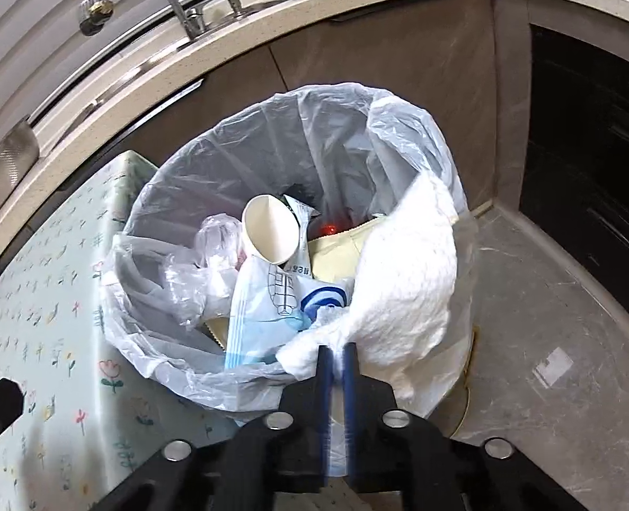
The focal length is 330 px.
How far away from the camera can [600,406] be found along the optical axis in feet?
1.73

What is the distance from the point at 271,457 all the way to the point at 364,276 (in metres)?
0.08

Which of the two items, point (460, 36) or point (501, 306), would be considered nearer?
point (460, 36)

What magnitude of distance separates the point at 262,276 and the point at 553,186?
0.83m

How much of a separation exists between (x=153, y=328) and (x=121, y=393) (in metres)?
0.05

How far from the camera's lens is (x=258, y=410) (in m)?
0.14

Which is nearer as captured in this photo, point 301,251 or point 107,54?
point 301,251

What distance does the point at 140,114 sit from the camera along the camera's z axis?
40.3 centimetres

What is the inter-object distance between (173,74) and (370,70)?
336mm

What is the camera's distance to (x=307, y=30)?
43.5cm

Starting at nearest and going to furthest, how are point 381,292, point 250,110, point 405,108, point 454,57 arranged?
point 381,292 < point 405,108 < point 250,110 < point 454,57

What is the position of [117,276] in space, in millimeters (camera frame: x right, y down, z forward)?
(-135, 12, 196)

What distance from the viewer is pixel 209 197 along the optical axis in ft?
0.99

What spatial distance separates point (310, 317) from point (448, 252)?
0.12m

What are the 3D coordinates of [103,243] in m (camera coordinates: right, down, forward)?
(-0.187, -0.013, 0.247)

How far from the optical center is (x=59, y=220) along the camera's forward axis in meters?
0.36

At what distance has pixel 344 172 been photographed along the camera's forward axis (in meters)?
0.32

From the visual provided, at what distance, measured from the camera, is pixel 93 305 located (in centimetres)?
19.6

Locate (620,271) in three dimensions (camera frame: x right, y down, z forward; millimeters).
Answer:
(765, 25, 558)

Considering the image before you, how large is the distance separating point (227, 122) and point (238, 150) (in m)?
0.03

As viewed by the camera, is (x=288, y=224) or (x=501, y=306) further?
(x=501, y=306)

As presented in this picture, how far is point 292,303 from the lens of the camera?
21.6cm

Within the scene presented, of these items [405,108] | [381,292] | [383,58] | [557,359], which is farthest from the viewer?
[557,359]
